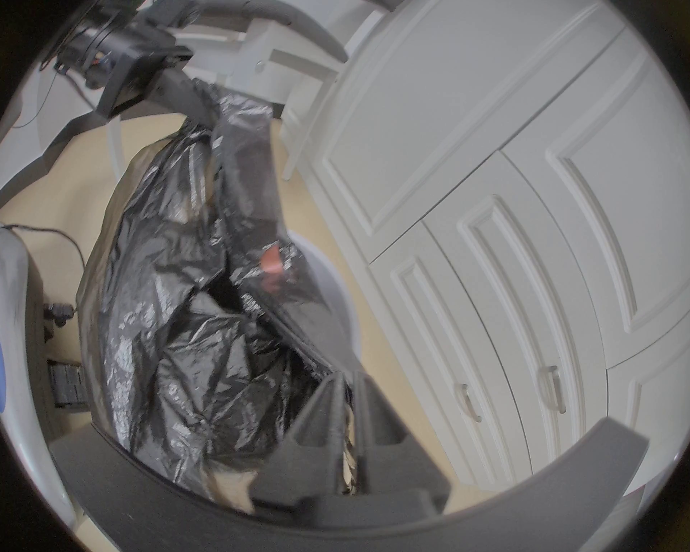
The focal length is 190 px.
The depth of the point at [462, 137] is 23 cm.
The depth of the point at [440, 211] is 30 cm.
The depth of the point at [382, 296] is 47 cm.
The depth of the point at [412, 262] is 37 cm.
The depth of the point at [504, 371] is 26 cm.
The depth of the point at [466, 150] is 24 cm.
